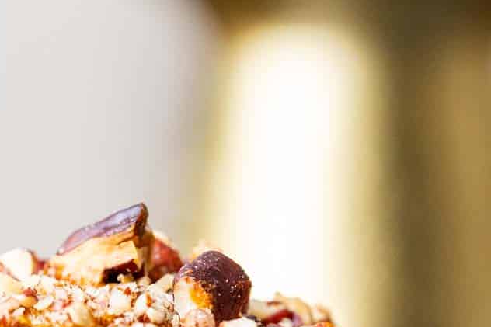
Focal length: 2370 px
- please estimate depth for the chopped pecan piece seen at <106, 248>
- about 10 inches
